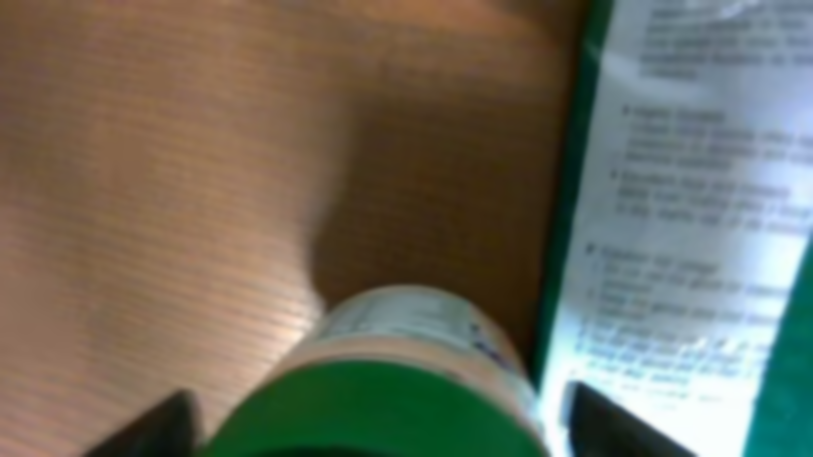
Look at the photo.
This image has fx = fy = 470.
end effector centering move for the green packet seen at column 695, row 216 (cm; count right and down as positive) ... [7.3, -3.6]
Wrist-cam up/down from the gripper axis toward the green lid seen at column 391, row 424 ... up
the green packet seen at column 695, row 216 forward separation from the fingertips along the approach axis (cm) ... 2.7
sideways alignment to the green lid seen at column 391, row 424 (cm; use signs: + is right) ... 0.3
